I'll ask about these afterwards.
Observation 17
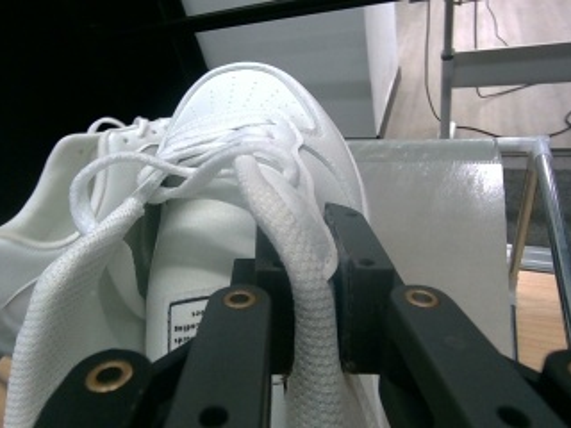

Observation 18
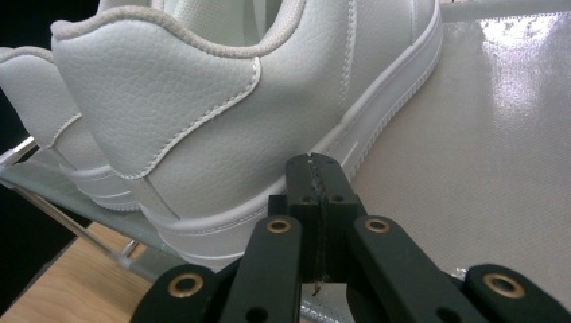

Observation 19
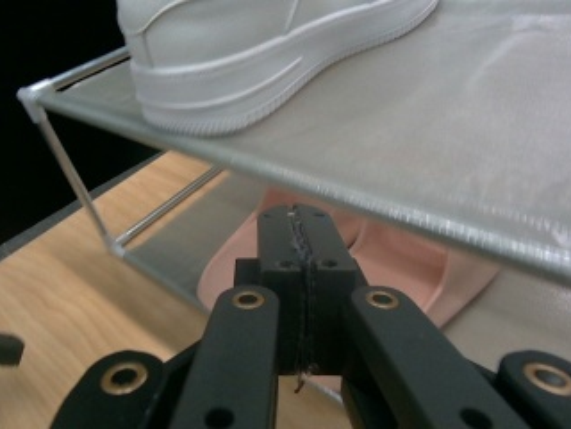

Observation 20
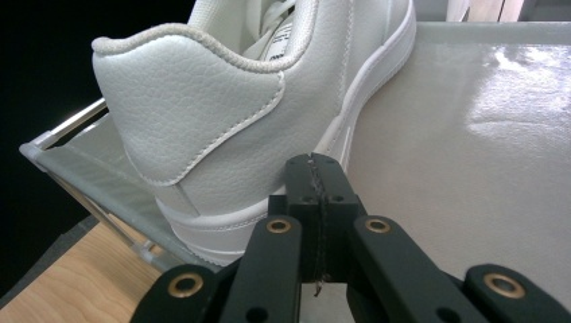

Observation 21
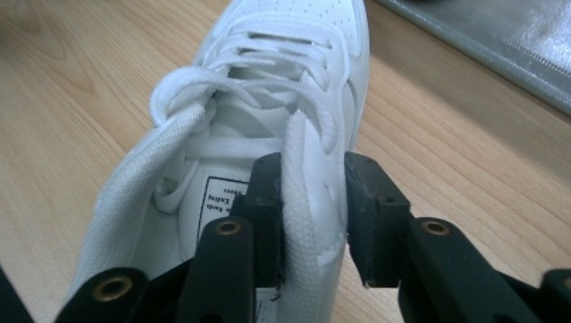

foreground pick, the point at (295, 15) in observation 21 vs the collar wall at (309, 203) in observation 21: the collar wall at (309, 203) in observation 21
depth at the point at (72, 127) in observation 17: 127.2 cm
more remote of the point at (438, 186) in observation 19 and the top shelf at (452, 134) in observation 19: the top shelf at (452, 134) in observation 19
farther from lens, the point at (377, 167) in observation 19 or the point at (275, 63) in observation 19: the point at (275, 63) in observation 19
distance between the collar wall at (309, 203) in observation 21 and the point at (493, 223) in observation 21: 14.9 cm
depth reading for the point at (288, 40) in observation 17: 159.4 cm
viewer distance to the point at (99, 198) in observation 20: 18.5 cm
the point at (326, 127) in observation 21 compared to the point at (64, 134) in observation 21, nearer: the point at (326, 127) in observation 21
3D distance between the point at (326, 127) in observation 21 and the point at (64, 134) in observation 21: 19.5 cm
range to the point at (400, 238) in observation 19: 35.2 cm
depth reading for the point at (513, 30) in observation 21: 22.0 cm
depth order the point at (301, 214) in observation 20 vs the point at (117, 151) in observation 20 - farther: the point at (117, 151) in observation 20
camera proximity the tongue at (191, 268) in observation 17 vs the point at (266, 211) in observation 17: the point at (266, 211) in observation 17
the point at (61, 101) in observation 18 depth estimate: 12.8 cm
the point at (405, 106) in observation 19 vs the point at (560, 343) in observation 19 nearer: the point at (405, 106) in observation 19
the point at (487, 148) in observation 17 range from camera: 31.2 cm
